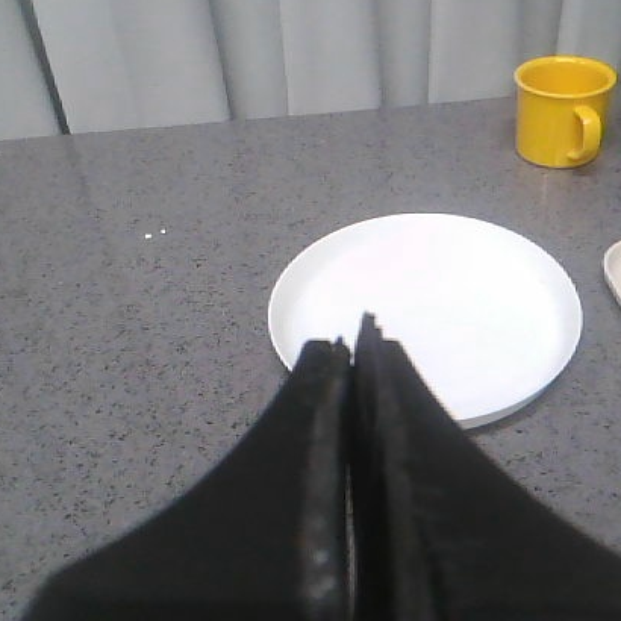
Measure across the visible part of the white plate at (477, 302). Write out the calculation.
Physical size ~ 18.5 cm
Edges: (292, 262), (570, 356)
Size in pixels = sqrt((570 - 292)**2 + (356 - 262)**2) = 293 px
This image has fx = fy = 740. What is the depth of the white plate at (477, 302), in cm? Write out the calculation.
Distance = focal length * physical size / size in pixels = 740 * 18.5 / 293 = 46.7 cm
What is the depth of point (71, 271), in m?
0.53
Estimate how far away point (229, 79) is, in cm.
69.7
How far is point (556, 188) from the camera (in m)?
0.57
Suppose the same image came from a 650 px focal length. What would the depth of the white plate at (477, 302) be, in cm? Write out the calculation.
Distance = focal length * physical size / size in pixels = 650 * 18.5 / 293 = 41.0 cm
